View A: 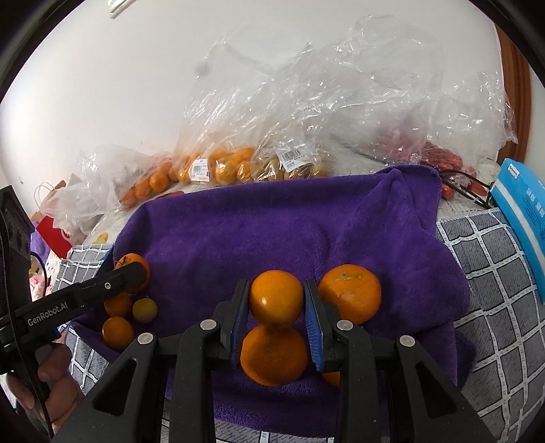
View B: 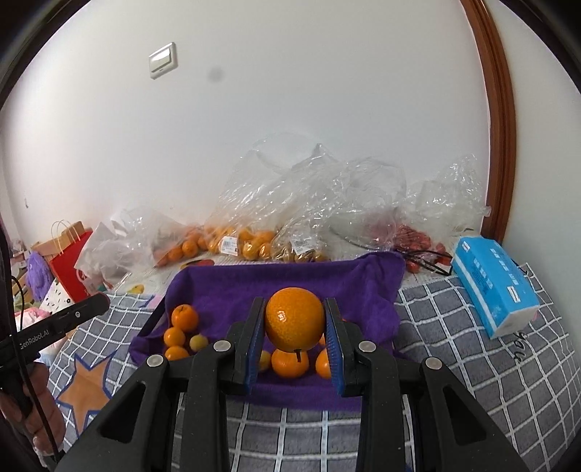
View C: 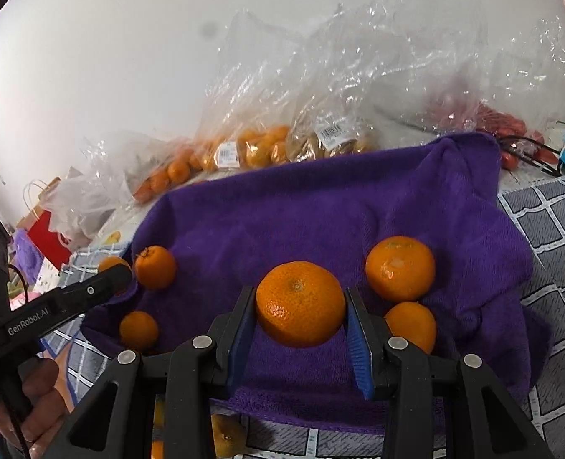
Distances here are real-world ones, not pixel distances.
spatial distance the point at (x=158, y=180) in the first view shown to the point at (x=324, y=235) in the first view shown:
342 millimetres
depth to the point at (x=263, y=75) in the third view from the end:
250 millimetres
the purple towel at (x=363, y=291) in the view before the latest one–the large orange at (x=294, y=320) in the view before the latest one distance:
218 millimetres
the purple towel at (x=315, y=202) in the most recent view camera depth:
240 millimetres
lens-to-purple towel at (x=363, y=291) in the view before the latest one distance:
293 millimetres
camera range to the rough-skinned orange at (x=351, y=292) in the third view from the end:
113 millimetres
